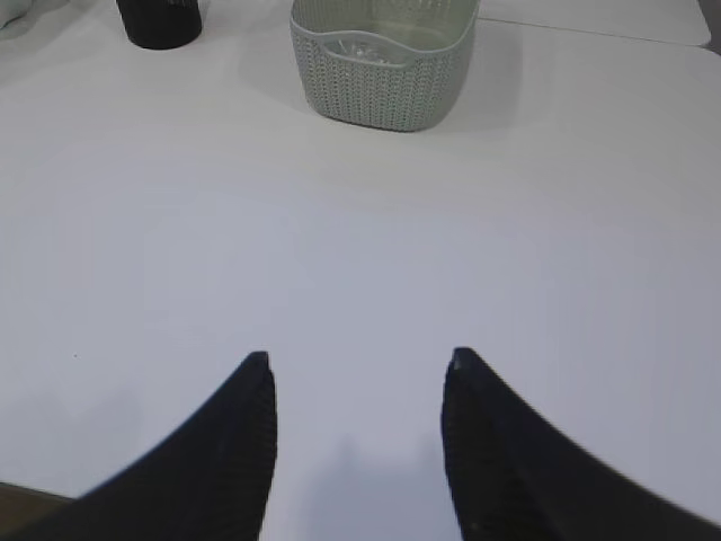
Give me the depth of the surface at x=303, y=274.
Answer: It's roughly 39.9 centimeters from the lens.
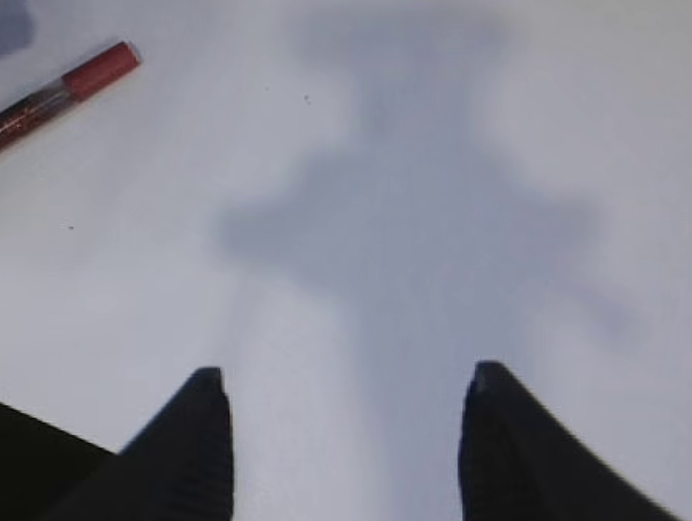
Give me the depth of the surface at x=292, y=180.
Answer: It's roughly 34.9 centimeters from the lens.
